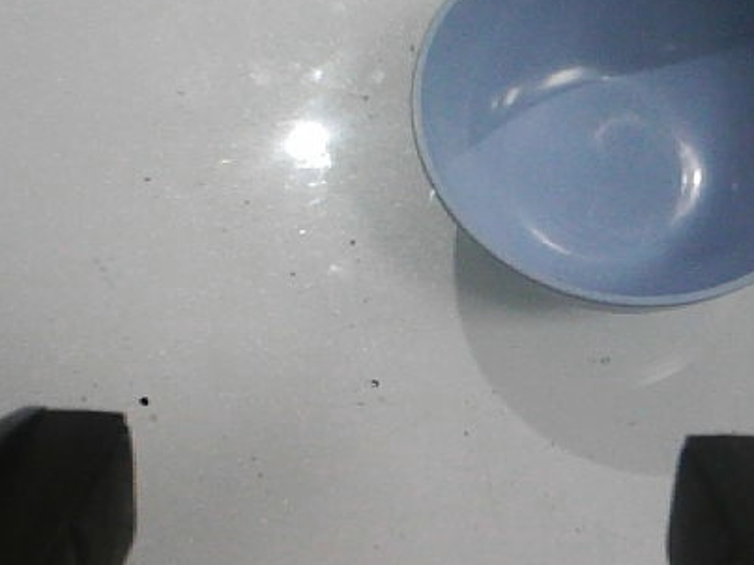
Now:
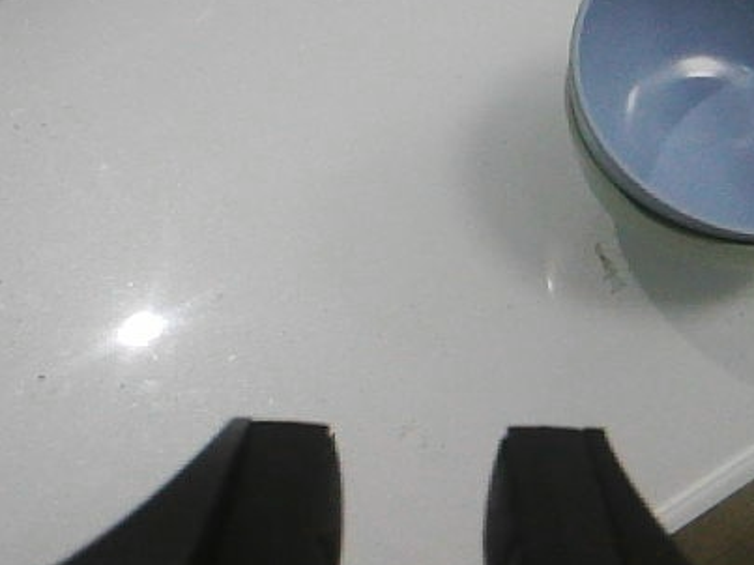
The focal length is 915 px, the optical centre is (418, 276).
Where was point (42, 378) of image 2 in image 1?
[374, 387]
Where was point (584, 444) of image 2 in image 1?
on the gripper
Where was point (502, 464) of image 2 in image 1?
on the gripper
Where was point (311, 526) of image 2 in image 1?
on the gripper
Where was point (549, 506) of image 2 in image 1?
on the gripper
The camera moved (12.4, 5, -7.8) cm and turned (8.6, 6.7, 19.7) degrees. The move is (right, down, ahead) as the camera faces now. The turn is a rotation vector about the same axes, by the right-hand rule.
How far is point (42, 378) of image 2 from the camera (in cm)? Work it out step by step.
Same point in image 1: (374, 387)
Lens distortion: small
With the camera's turn undone = (374, 387) rotated by (-8.6, -6.7, -19.7) degrees = (331, 557)
Parallax in x = 331 − 42 = 289 px
Pixels from centre = 331 − 418 = -87 px
Depth = (focal length × move right − pixels from centre × move ahead) ÷ parallax = (915 × 12.4 − (-87) × (-7.8)) ÷ 289 = (11346 − 678.6) ÷ 289 = 10667.4 ÷ 289 = 36.9 cm
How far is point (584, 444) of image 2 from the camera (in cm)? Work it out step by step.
Same point in image 1: it moves with the camera, so can't triangulate
Depth by eye ≈ 10.9 cm
